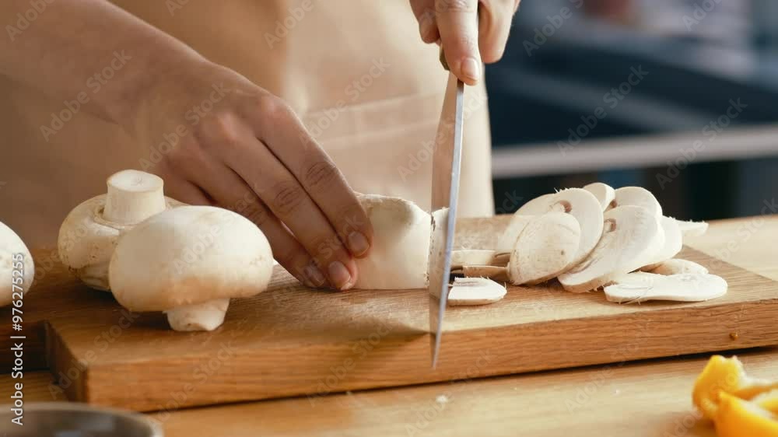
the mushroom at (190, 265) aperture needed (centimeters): 6.8
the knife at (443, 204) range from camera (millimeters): 600
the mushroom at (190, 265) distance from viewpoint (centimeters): 57.4
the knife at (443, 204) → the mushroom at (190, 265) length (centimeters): 11.1
